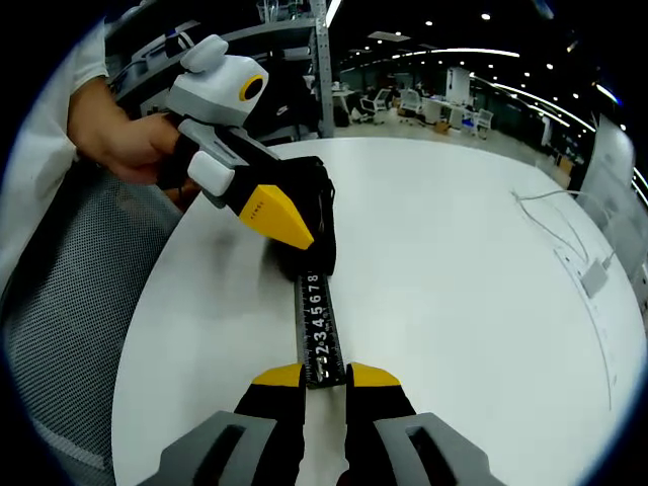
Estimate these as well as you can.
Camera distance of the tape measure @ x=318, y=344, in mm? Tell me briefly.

Along the camera's viewing axis, the tape measure @ x=318, y=344 is 121 mm out.

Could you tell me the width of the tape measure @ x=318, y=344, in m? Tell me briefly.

The physical width of the tape measure @ x=318, y=344 comes out to 0.024 m.

